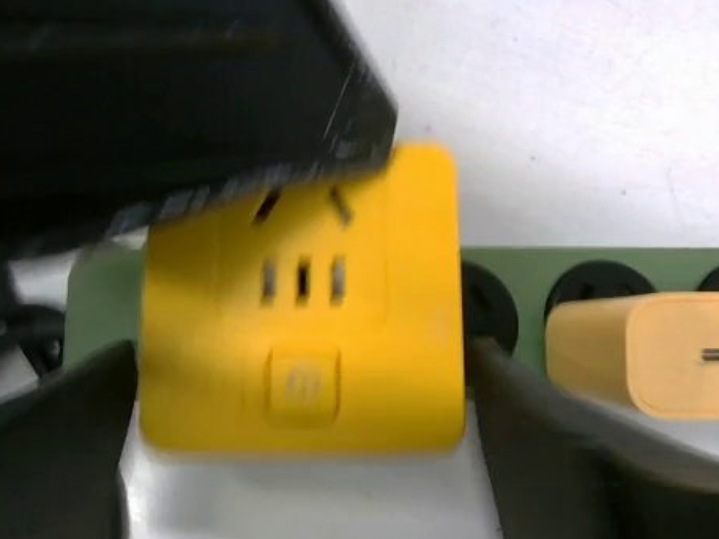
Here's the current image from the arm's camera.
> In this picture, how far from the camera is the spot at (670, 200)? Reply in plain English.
The depth is 8.9 in.
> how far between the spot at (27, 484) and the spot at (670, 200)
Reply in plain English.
I'd say 8.5 in.
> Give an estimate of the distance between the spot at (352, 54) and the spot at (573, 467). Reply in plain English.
Close to 2.8 in.
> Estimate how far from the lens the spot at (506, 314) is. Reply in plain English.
Its depth is about 7.1 in.
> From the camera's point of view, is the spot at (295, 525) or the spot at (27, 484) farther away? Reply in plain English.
The spot at (295, 525) is farther.
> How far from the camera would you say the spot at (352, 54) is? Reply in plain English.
Somewhere near 3.9 in.
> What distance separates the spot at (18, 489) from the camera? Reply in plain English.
I'd estimate 3.6 in.
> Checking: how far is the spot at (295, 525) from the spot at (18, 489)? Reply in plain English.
Estimated: 4.6 in.
